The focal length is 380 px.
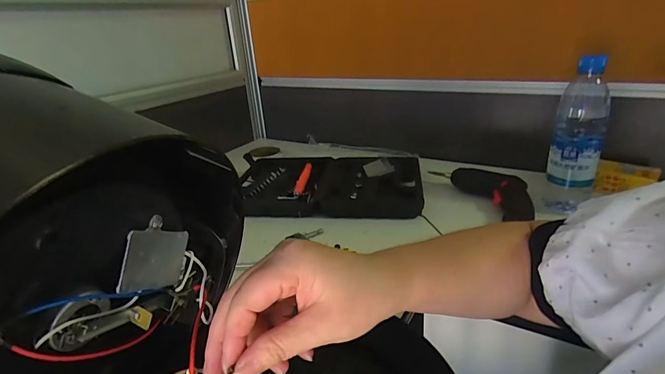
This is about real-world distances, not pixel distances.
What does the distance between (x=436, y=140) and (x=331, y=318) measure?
62.6cm

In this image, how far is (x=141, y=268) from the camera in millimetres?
260

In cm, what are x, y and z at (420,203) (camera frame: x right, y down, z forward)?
(13.5, 2.5, 58.0)

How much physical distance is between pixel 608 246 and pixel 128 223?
1.098 ft

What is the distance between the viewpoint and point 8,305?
18.7 centimetres

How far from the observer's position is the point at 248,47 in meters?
1.005

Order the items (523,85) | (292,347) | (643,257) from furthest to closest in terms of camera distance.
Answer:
(523,85), (643,257), (292,347)

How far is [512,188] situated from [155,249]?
0.513 m

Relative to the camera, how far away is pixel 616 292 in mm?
256

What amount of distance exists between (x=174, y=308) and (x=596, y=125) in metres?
0.557

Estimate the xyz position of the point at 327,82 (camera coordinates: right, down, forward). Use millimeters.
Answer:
(-10, -238, 855)

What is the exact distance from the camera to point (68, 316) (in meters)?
0.233

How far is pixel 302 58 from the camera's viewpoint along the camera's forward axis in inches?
38.81

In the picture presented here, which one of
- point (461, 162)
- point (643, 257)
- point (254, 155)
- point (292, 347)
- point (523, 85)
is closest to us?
point (292, 347)

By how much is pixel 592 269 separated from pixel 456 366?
1.469ft

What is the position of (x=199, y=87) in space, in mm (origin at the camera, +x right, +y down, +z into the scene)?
(-299, -224, 847)

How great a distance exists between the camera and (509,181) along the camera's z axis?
1.937 feet

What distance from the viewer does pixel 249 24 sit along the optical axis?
38.28 inches

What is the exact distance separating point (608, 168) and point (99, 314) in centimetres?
70.5

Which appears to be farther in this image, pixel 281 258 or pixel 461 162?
pixel 461 162

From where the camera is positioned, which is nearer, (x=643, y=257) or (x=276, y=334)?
(x=276, y=334)

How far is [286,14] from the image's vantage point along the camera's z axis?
849 mm
